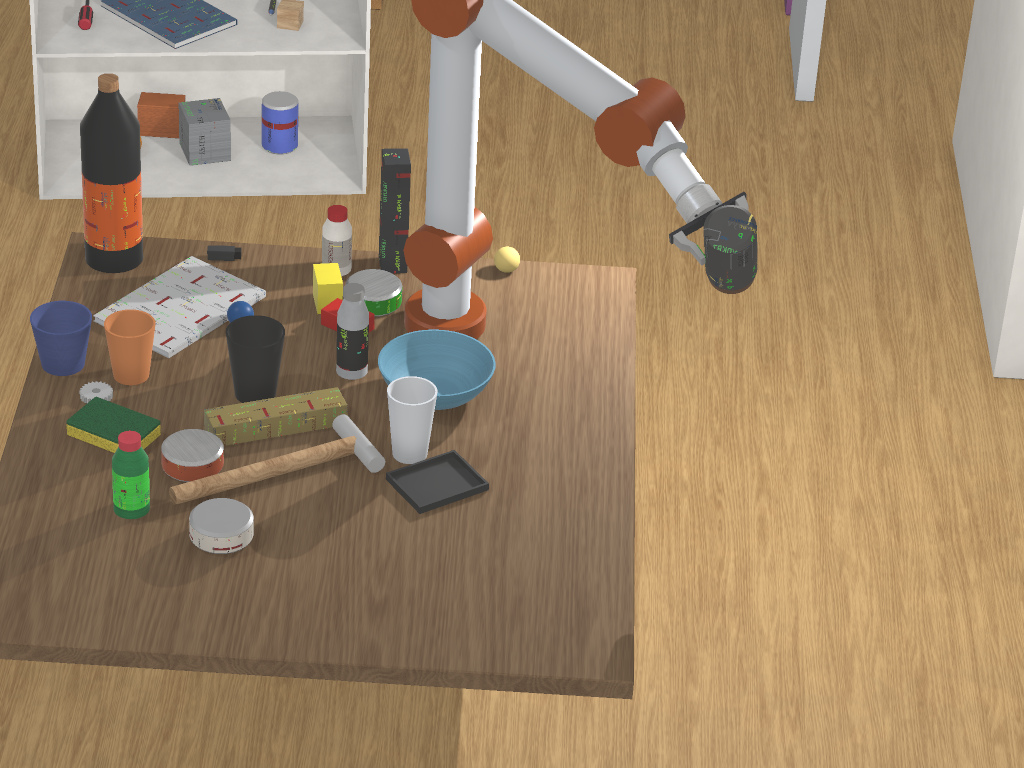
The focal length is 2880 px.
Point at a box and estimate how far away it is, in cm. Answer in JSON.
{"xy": [275, 416], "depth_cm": 401.4}
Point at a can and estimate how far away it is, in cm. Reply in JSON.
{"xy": [192, 455], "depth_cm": 393.0}
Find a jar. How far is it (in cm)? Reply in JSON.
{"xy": [730, 249], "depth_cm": 387.0}
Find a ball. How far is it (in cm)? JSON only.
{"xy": [239, 310], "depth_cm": 422.9}
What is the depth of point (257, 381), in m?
4.064
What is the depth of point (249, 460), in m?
3.986
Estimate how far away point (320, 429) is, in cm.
405.5
